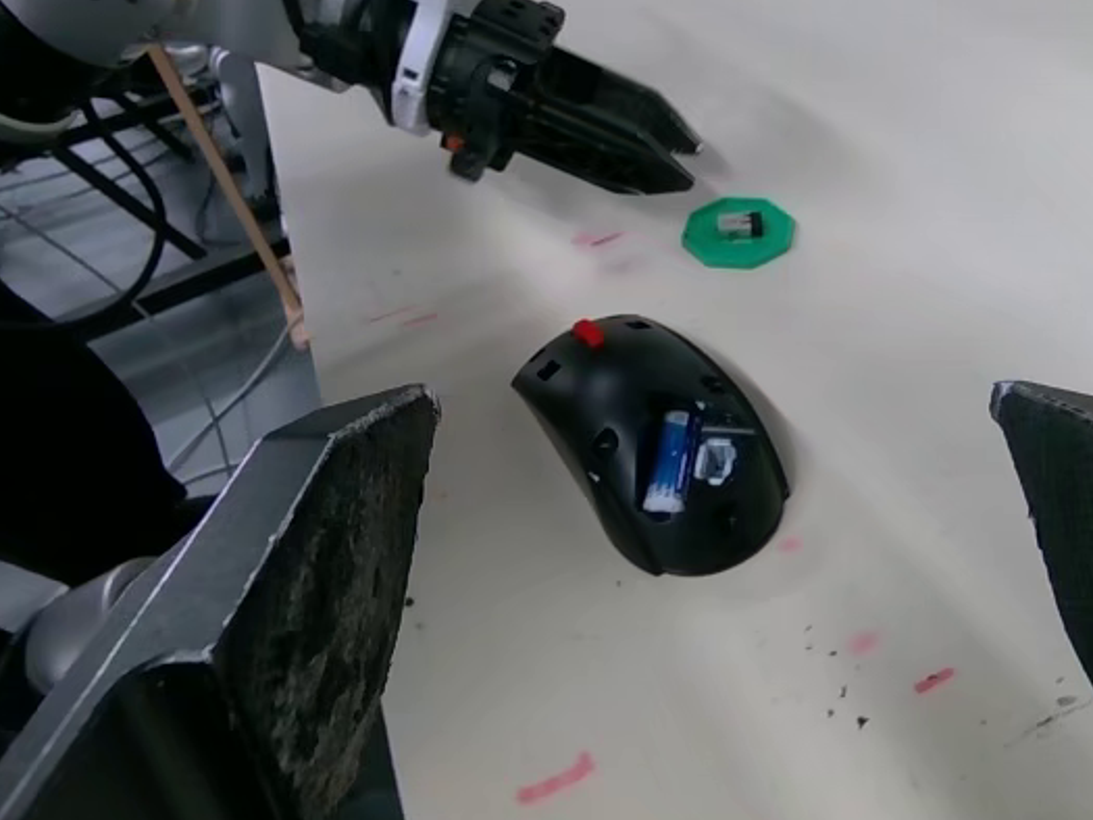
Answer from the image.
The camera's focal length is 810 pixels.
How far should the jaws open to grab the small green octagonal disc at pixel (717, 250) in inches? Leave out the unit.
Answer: 1.8
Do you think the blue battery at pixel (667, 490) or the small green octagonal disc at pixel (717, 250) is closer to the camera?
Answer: blue battery
